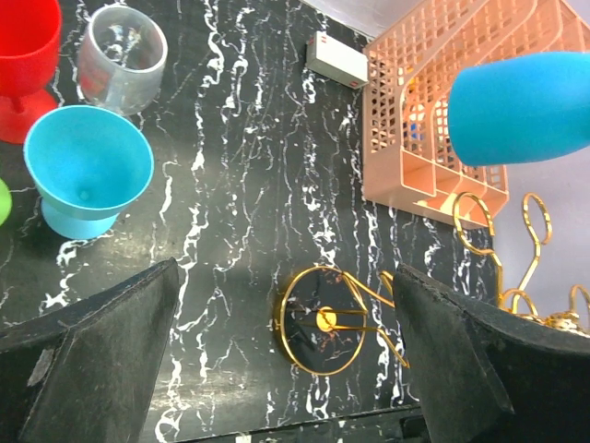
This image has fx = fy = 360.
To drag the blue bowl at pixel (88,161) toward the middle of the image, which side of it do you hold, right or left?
right
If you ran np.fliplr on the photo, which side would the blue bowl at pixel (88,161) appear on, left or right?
right
